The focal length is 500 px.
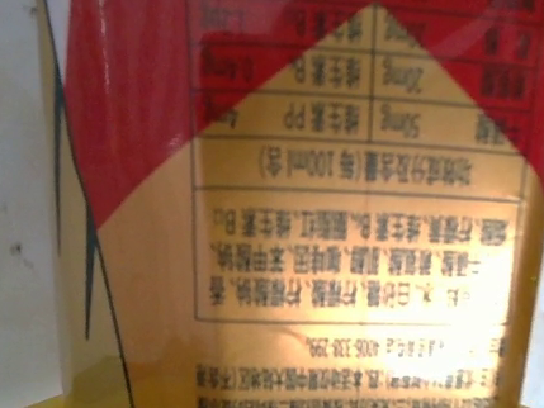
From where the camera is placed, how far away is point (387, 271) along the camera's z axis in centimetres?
5.0

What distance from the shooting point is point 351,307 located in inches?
1.98

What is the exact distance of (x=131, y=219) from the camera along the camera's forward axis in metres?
0.05

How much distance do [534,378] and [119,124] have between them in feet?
0.48

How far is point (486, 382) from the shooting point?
5.3 cm

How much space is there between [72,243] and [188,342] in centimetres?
1.7

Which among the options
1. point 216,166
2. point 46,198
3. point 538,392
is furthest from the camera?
point 538,392

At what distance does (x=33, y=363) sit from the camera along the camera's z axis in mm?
111

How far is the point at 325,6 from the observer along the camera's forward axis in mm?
47

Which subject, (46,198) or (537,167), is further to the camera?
(46,198)

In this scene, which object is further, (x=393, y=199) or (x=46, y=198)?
(x=46, y=198)

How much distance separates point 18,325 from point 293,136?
92 millimetres

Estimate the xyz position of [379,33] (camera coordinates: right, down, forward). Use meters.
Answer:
(0.010, -0.016, 0.048)

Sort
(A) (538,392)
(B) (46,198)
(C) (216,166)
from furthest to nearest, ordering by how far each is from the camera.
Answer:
(A) (538,392)
(B) (46,198)
(C) (216,166)

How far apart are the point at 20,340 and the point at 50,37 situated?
8.1 cm

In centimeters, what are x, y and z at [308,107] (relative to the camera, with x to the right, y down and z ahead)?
(0.3, -0.9, 4.8)

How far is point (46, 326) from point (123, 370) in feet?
0.23

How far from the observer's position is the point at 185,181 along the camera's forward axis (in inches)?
1.87

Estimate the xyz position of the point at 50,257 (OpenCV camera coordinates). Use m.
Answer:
(-0.050, 0.012, 0.111)

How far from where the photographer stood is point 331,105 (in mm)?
48

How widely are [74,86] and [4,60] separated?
7.0 cm

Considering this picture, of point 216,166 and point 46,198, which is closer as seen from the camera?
point 216,166

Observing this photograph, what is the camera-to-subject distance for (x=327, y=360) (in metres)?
0.05
